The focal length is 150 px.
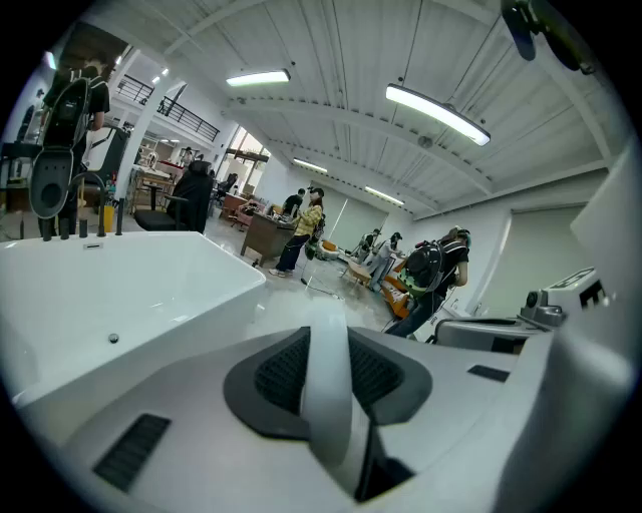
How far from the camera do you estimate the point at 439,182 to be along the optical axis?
7.839 ft

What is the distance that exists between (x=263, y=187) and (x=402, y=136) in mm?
4722

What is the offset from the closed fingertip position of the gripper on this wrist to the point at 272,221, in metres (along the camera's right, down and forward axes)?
(-0.693, -0.528, 1.988)

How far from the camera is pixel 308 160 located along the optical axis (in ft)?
13.474

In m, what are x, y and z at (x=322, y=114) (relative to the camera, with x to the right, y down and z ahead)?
(0.041, -2.179, 1.846)

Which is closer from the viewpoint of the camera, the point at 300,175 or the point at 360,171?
the point at 360,171

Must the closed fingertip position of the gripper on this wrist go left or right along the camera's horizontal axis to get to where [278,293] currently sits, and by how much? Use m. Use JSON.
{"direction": "left", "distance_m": 0.517}

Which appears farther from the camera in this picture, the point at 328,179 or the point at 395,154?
the point at 328,179

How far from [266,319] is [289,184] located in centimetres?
473.8

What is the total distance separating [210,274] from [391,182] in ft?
13.344

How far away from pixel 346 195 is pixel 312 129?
7.777 feet

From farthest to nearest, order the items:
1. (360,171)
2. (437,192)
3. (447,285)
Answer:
(360,171) → (437,192) → (447,285)

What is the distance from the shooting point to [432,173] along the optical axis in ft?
7.452

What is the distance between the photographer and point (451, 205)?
2607 mm

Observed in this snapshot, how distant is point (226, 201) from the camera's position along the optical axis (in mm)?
3762

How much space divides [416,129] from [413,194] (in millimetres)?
2016

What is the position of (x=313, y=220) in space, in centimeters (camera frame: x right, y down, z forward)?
(-9.1, -48.4, 212.4)

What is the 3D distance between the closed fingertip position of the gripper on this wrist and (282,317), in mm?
1463

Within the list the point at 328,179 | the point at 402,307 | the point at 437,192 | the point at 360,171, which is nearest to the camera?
the point at 402,307

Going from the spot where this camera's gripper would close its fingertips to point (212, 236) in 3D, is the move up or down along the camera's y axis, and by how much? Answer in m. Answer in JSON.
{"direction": "up", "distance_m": 0.378}

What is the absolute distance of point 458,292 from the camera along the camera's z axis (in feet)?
5.263

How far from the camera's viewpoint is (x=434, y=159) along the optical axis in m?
1.899

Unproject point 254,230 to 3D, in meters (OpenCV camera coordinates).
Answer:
(-0.995, -0.362, 2.173)

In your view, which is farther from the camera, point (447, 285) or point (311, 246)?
point (311, 246)

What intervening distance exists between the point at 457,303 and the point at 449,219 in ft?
7.256

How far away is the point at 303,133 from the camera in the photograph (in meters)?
3.025

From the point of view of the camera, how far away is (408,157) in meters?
2.263
